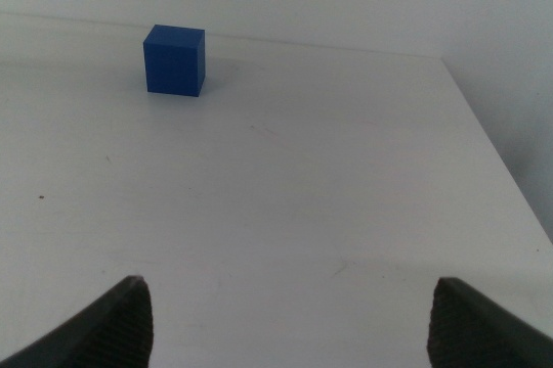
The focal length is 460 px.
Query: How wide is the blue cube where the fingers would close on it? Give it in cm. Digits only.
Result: 6.0
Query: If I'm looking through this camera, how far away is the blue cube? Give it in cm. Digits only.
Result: 44.7
